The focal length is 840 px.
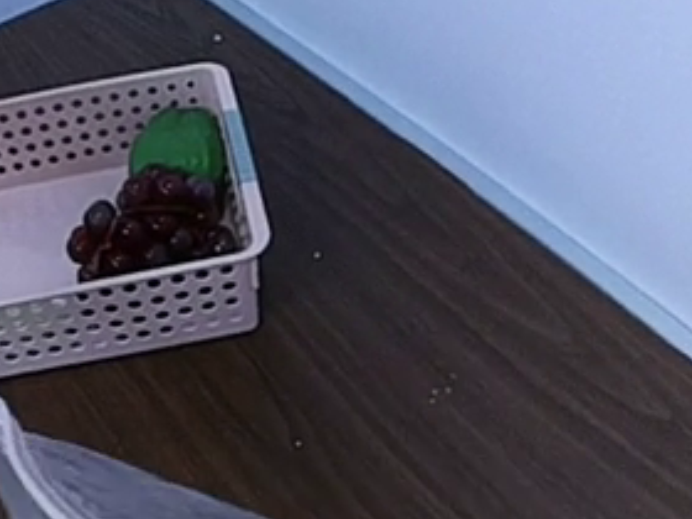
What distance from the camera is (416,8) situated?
2.112 feet

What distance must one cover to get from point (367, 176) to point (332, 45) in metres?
0.174

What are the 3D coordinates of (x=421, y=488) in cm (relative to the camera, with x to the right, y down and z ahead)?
(4.4, 13.3, 47.6)

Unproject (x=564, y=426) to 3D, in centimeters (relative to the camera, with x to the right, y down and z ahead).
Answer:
(13.6, 10.4, 50.4)

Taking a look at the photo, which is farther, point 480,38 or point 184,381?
point 480,38

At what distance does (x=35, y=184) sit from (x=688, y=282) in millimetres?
506

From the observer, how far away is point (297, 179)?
2.153ft

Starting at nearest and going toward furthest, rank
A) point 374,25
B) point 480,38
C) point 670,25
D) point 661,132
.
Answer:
1. point 670,25
2. point 661,132
3. point 480,38
4. point 374,25

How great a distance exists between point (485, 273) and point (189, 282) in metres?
0.213

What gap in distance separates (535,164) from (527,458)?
0.773ft

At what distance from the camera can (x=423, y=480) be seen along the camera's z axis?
0.479 metres

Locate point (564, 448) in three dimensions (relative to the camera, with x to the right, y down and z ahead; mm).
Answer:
(133, 116, 493)

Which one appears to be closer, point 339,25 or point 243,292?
point 243,292

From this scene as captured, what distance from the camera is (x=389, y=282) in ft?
1.913

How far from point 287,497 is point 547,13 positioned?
1.167 ft

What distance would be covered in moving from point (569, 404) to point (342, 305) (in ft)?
0.545

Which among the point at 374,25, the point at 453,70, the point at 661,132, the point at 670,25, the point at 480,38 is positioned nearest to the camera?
the point at 670,25

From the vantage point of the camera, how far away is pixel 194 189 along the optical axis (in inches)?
21.27

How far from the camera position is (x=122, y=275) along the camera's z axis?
0.481 meters

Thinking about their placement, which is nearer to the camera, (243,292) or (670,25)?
(670,25)

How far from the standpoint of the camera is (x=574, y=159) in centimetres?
58.4

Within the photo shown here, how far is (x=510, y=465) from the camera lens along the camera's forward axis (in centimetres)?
48.5

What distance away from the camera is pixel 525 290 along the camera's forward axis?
0.578 meters
